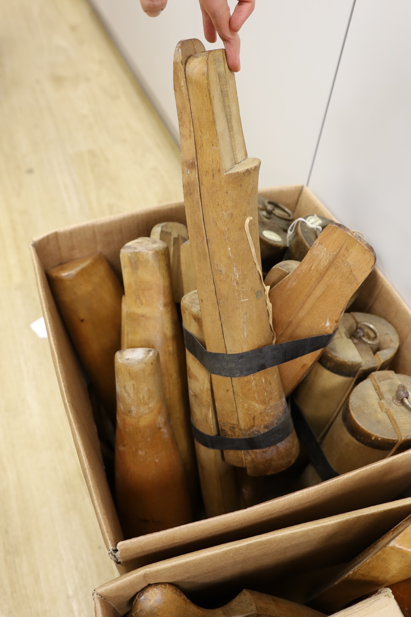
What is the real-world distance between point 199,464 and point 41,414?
402 millimetres

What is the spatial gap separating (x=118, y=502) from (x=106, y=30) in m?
2.05

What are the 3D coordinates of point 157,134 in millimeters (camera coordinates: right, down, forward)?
(-163, -585, 1539)

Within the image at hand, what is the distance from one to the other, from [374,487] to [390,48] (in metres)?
0.55

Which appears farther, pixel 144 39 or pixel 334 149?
pixel 144 39

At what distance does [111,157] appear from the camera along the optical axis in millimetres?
1452

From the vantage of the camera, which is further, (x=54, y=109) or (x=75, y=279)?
(x=54, y=109)

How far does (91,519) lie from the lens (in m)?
0.78

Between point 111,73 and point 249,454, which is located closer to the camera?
point 249,454

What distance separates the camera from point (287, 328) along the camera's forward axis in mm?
590

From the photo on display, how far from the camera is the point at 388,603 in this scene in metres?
0.37

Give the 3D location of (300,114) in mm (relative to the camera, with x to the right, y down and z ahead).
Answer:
(173, -353, 830)

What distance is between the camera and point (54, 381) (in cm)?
96

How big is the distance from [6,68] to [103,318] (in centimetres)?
157

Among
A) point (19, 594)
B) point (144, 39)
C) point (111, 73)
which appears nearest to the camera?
point (19, 594)

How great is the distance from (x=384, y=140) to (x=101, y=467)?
23.3 inches

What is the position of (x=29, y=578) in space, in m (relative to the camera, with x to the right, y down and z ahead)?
(-0.28, 0.42, 0.71)

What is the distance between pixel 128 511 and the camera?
61cm

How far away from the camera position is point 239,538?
1.61ft

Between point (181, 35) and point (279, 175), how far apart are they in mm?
537

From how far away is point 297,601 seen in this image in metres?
0.59

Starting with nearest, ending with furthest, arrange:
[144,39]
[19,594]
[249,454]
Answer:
[249,454] < [19,594] < [144,39]

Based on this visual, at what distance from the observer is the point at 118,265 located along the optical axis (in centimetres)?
79
